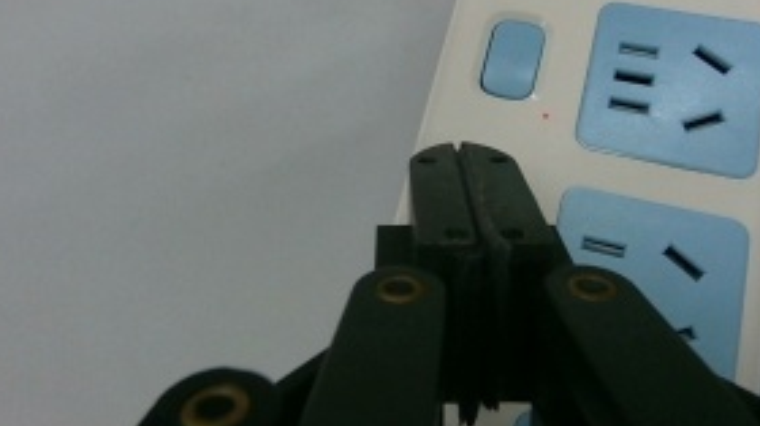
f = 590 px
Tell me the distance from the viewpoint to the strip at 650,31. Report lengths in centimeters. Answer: 12.2 centimeters from the camera.
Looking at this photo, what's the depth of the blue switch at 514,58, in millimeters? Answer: Depth: 126 millimeters.
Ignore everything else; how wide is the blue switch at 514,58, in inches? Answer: My estimate is 0.5 inches.
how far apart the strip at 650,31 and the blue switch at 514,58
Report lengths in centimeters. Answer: Straight line: 2.8 centimeters.
